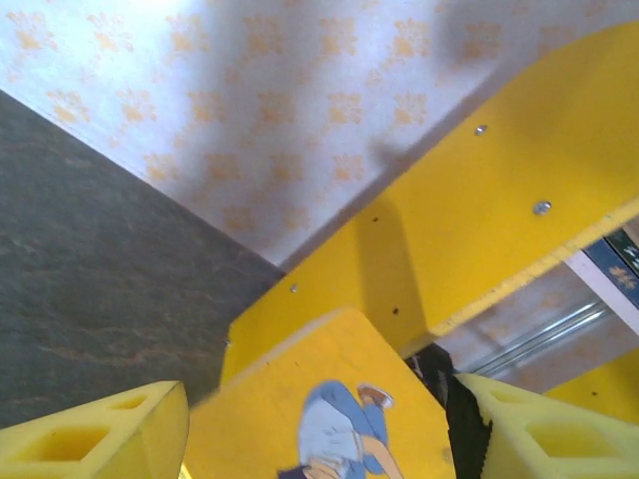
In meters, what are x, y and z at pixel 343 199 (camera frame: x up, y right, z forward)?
(0.064, 0.039, 0.686)

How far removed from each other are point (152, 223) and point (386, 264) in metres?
0.37

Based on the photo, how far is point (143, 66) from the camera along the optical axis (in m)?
0.55

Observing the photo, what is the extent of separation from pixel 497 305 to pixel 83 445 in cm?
87.1

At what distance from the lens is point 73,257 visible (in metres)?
0.48

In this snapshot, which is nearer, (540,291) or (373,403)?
(373,403)

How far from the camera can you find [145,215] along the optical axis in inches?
23.85

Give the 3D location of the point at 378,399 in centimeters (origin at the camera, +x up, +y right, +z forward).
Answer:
(-8.7, 3.2, 23.3)

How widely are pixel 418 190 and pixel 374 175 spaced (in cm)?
25.4

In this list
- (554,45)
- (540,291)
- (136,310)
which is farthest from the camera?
(540,291)

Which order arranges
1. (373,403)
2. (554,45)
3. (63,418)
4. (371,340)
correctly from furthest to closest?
(554,45) > (371,340) > (373,403) > (63,418)

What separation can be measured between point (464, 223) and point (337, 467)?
21.1 cm

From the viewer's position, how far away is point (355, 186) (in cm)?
67.2

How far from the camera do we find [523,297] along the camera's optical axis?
32.72 inches

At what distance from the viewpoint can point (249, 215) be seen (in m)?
0.70

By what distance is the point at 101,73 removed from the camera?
55.6 centimetres

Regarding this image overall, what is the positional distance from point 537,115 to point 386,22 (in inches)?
10.67

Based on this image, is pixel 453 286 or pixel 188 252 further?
pixel 188 252

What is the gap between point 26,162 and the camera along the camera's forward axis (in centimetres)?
51.7

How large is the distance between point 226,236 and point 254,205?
0.243 ft

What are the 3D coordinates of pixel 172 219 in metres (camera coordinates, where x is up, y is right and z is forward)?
(0.029, -0.222, 0.641)

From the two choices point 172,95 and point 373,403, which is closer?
point 373,403

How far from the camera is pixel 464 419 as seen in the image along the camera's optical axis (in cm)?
8.3
